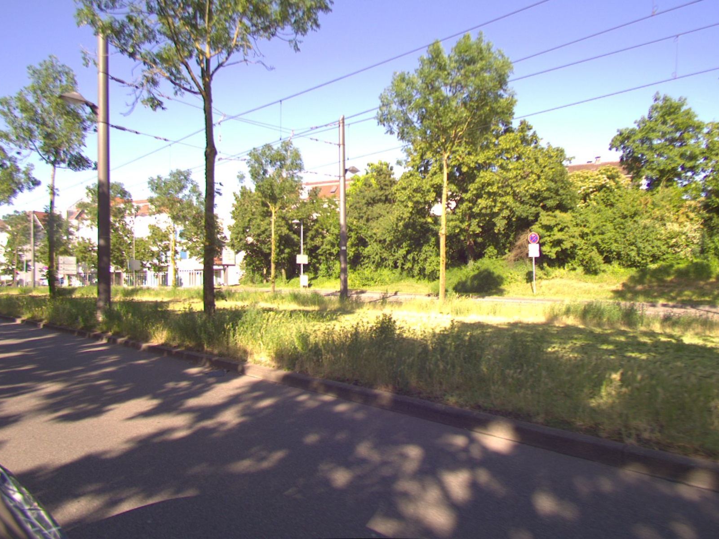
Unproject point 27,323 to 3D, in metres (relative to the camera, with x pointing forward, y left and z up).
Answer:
(14.40, 10.44, -1.64)

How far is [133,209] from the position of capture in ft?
118

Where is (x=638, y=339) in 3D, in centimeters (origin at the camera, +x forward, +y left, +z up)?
(865, -548, -133)

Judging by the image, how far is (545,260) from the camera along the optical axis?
86.9ft

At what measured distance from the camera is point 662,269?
72.5ft

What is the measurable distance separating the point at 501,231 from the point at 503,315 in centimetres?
1466

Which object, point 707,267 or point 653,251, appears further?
point 653,251

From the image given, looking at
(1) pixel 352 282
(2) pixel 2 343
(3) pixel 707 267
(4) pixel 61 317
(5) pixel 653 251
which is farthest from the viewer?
(1) pixel 352 282

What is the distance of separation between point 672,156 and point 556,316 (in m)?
21.5

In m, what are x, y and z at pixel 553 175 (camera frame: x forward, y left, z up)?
(26.02, -11.42, 5.37)

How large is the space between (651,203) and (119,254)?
68.0 metres

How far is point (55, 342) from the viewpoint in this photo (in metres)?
10.4

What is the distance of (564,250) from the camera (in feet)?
84.2

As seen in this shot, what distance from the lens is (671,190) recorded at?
25874 millimetres

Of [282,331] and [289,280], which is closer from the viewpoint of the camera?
[282,331]

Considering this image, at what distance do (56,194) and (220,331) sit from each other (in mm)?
12039

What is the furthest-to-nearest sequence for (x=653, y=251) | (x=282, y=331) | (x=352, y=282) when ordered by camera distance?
(x=352, y=282) → (x=653, y=251) → (x=282, y=331)

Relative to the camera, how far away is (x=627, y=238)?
75.3 feet

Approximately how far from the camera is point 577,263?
25.4 metres

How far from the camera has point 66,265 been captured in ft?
255

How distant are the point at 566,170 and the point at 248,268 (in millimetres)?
37226

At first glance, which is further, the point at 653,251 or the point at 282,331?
the point at 653,251

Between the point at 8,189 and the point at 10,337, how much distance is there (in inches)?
592
